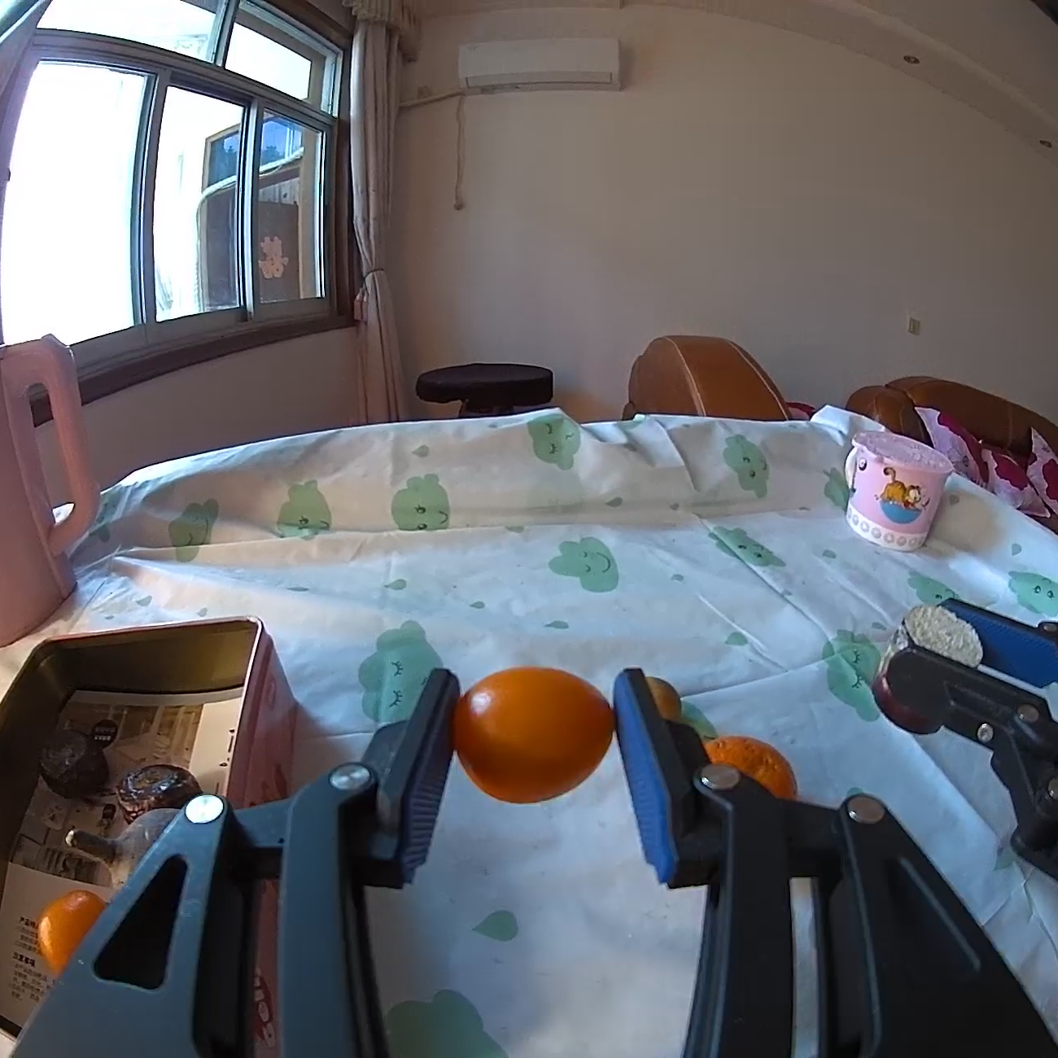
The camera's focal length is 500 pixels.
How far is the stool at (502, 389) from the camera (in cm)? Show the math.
Physical span ≈ 57.3 cm
Opposite edges: (416, 389), (553, 389)
Span in the image = 553 − 416 = 137 px
Distance from the camera = focal length × physical span / span in the image = 500 × 57.3 / 137 = 209.1 cm
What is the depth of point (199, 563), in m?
0.301
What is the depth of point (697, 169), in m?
1.765
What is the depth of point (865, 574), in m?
0.315
